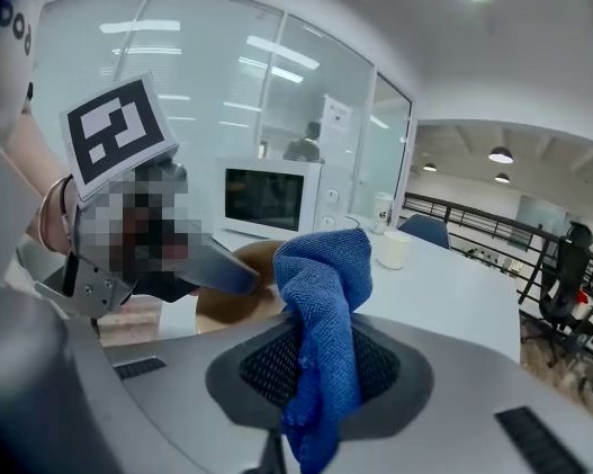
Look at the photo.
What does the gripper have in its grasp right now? It is holding a blue cloth.
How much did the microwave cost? Can't tell from the photo.
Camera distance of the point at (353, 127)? 142.1 centimeters
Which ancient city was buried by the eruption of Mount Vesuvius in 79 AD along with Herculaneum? Pompeii
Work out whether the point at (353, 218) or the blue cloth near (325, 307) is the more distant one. The point at (353, 218)
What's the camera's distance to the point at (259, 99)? 103.7 centimeters
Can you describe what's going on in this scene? A gripper holds a blue cloth near a white table with a white microwave and a round brown object on it. Another gripper device with a black-and-white square marker is on the left, with part of an arm visible beside it. Behind are glass partitions, and on the right there is a railing and a dark office chair.
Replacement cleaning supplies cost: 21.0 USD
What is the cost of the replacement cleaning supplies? 21.0 USD
